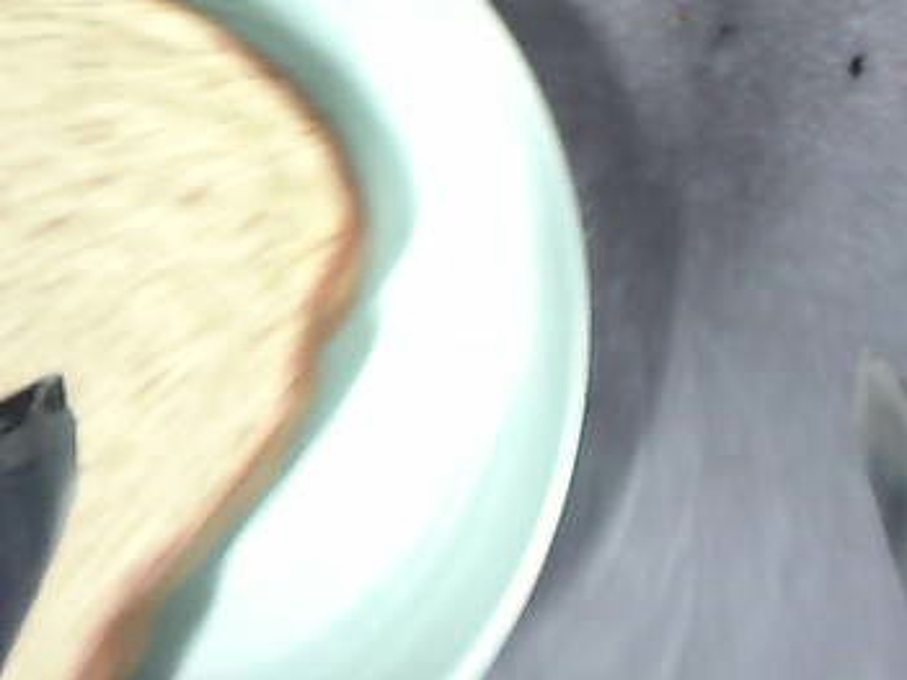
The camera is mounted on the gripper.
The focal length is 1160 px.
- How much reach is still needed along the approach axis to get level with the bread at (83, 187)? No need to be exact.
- ~10cm
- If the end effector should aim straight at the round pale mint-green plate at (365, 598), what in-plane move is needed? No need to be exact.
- left 2cm / down 8cm
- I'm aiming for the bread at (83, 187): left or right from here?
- left
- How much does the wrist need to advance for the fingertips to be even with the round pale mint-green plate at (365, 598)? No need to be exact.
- ~6cm
